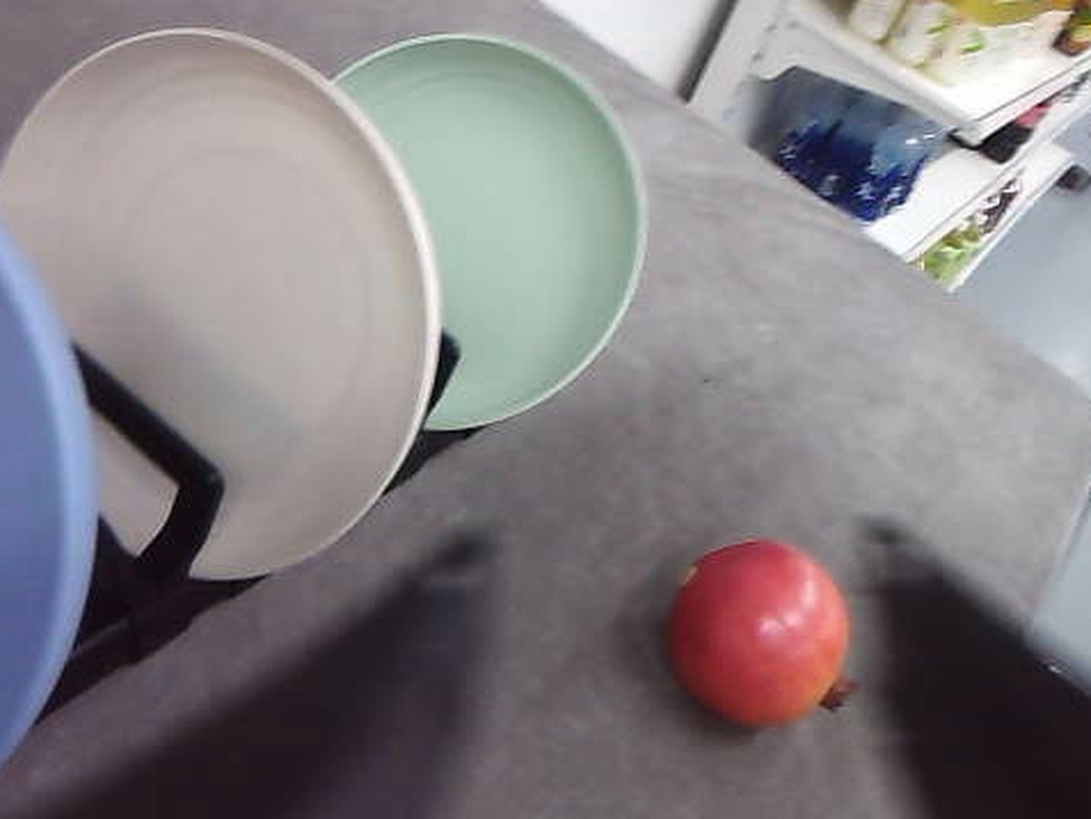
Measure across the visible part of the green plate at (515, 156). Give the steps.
Actual size ~ 19.5 cm
Edge pixels: (464, 38), (557, 390)
Size in the image = sqrt((557 - 464)**2 + (390 - 38)**2) = 364 px
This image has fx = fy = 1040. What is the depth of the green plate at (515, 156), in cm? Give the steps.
Distance = focal length * actual size / size in the image = 1040 * 19.5 / 364 = 55.7 cm
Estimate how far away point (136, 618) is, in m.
0.379
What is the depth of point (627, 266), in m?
0.505
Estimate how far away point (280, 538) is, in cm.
39.7
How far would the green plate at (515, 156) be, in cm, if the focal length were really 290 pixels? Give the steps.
Distance = focal length * actual size / size in the image = 290 * 19.5 / 364 = 15.5 cm
